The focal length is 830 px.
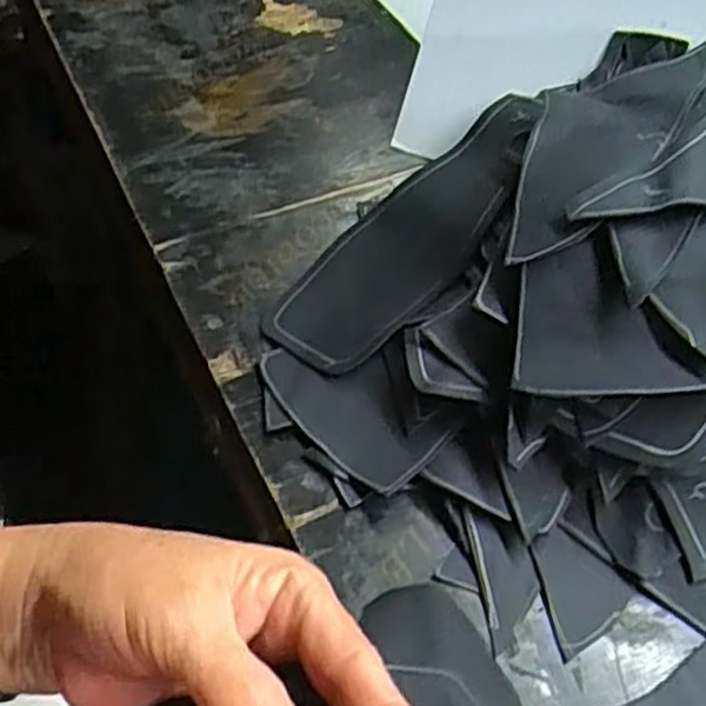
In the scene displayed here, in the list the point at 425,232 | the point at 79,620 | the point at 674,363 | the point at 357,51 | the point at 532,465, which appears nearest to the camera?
the point at 79,620

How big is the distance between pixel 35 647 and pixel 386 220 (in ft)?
0.85

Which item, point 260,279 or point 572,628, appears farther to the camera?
point 260,279

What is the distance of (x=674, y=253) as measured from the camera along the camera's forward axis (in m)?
0.31

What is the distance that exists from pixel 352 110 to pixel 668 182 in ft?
0.78

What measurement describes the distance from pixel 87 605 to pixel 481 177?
280mm

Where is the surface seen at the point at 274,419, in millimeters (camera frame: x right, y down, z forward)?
(-35, 30, 371)

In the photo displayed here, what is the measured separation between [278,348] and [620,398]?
16.2cm

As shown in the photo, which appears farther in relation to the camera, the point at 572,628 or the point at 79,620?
the point at 572,628

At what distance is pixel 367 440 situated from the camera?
1.178 ft

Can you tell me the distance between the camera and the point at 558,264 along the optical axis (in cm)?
32.8

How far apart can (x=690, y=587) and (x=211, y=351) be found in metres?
0.24

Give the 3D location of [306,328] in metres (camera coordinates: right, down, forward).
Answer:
(-0.022, -0.012, 0.401)

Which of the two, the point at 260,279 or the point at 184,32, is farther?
the point at 184,32

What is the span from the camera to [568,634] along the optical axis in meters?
0.32

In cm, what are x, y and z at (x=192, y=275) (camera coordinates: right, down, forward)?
(-8.4, -4.0, 43.3)

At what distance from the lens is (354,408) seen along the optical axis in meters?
0.37

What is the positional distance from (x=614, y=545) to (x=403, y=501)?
0.09m

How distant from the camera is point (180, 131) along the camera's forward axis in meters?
0.50

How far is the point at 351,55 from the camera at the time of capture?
1.757 ft

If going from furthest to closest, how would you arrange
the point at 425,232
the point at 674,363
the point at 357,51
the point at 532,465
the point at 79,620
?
the point at 357,51 → the point at 425,232 → the point at 532,465 → the point at 674,363 → the point at 79,620

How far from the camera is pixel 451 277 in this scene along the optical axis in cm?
38.5

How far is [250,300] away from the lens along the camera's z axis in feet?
1.38
